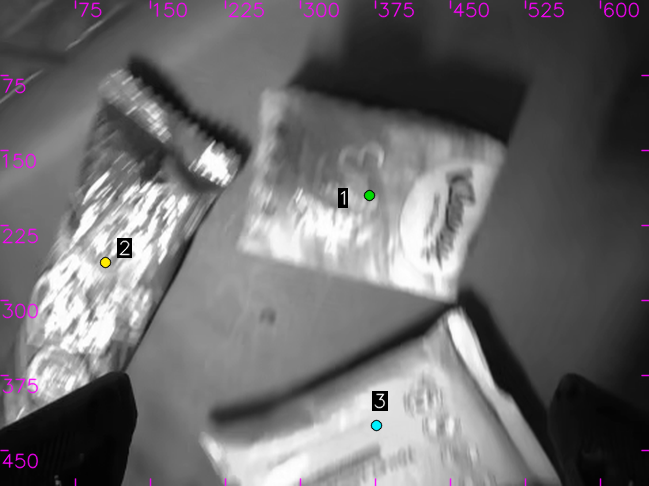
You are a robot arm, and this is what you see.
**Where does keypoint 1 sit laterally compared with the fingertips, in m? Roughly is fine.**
right 0.01 metres

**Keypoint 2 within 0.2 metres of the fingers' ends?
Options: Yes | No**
Yes

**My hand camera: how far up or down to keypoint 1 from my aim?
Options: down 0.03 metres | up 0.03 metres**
up 0.03 metres

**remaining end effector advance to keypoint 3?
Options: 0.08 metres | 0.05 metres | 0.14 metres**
0.05 metres

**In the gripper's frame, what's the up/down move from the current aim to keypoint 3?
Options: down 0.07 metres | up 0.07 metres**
down 0.07 metres

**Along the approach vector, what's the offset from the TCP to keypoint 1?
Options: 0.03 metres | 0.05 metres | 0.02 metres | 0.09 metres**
0.05 metres

